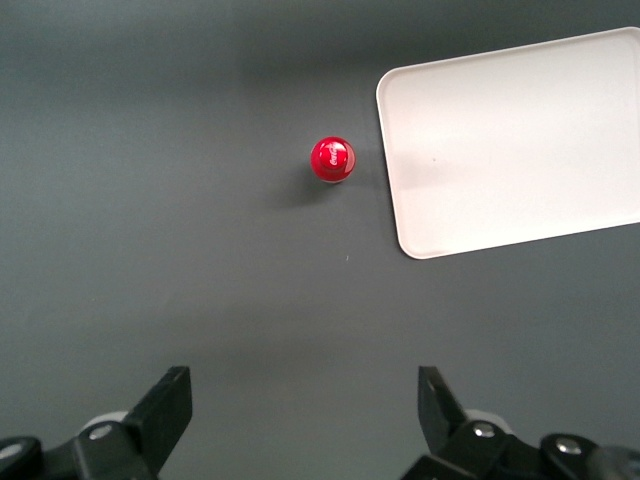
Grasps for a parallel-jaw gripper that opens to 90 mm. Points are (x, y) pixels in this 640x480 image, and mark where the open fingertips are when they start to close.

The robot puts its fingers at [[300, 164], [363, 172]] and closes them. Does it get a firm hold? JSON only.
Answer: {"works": true}

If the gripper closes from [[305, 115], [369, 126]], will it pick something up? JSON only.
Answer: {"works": false, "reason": "misses"}

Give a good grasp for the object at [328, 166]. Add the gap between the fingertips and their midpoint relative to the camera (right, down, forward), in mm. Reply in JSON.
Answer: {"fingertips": [[303, 154], [362, 166]], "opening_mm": 70, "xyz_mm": [9, -93, 450]}

